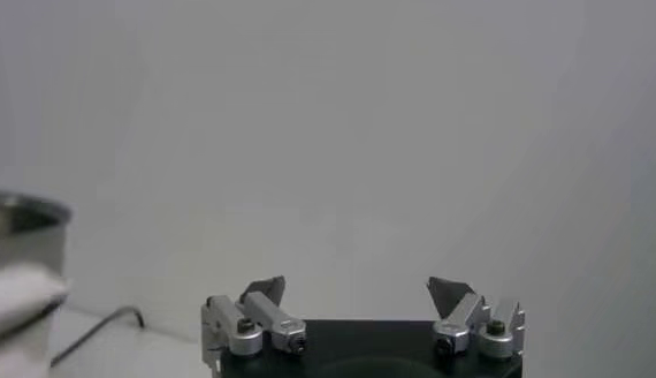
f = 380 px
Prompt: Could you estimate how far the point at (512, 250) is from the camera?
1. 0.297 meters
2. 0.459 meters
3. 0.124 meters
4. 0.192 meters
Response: 2. 0.459 meters

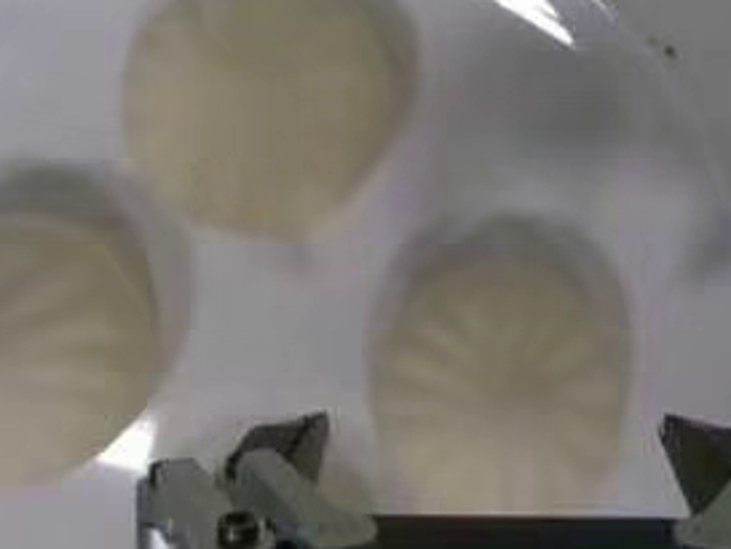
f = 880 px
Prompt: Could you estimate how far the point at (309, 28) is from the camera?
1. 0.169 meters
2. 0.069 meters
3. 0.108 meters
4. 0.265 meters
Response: 4. 0.265 meters

